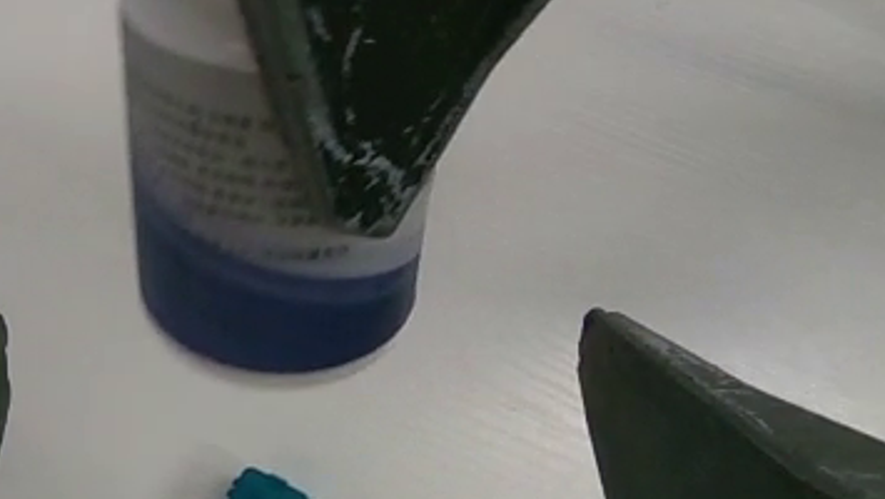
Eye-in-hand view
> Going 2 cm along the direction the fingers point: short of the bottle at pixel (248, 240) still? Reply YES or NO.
NO
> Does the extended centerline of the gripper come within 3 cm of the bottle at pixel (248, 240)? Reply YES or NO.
YES
